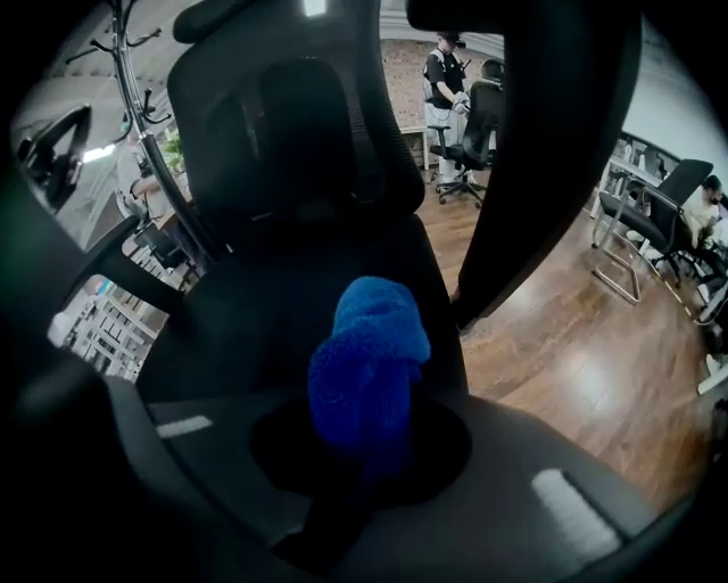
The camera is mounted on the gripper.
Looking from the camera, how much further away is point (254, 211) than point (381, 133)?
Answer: Approximately 4.4 inches
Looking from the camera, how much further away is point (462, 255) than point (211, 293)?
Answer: Approximately 31.3 inches
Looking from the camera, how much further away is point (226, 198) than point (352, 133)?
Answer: Approximately 3.1 inches
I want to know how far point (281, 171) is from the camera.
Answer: Approximately 9.5 inches
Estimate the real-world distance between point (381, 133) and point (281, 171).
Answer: Approximately 6.8 inches
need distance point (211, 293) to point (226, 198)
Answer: Approximately 7.7 inches
